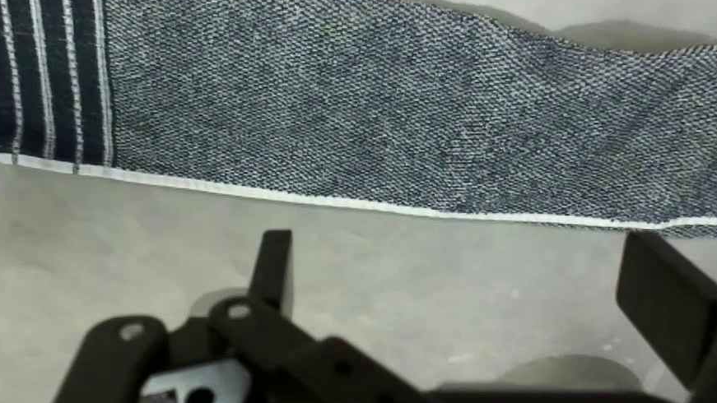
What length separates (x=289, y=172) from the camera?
0.434m

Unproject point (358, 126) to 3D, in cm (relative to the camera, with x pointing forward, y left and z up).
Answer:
(41.3, 0.0, 5.2)

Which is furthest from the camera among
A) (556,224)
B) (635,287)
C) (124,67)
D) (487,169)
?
(556,224)

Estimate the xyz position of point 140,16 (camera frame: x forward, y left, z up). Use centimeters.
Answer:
(36.8, 13.5, 11.5)

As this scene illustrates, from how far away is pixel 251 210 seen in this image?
18.50 inches

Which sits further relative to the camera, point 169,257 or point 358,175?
point 169,257

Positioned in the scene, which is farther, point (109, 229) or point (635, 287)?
point (109, 229)

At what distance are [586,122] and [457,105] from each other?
86mm

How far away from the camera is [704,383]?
9.1 centimetres

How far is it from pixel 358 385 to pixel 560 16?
0.348 metres

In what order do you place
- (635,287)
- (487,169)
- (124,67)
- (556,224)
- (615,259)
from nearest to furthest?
(635,287), (124,67), (487,169), (556,224), (615,259)

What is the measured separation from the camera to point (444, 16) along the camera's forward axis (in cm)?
37.0

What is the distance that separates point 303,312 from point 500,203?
0.202 m

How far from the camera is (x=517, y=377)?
579 millimetres

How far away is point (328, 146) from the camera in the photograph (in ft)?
1.382

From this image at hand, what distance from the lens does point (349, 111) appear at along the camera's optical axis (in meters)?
0.407

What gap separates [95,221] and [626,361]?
48.1 cm

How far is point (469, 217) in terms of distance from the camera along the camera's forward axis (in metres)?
0.457

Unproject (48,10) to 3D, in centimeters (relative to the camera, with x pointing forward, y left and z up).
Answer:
(36.7, 19.1, 11.8)

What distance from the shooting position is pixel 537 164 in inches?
16.50

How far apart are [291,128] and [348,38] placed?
0.076 metres

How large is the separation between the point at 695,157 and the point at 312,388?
0.396m
